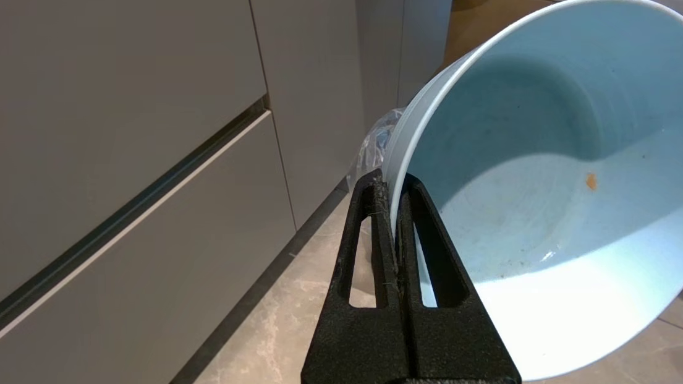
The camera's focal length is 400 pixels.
Euclidean pixel x=509, y=156–the dish @ x=551, y=180: 0.027 m
measured depth of the dish @ x=551, y=180: 0.205 m
pixel x=623, y=149 distance from lens: 0.185 m
pixel x=12, y=360 depth from viewpoint: 0.411 m
pixel x=277, y=287 depth from viewpoint: 0.895 m
pixel x=138, y=135 / pixel x=562, y=110 distance: 0.423 m
depth at pixel x=138, y=135: 0.454 m
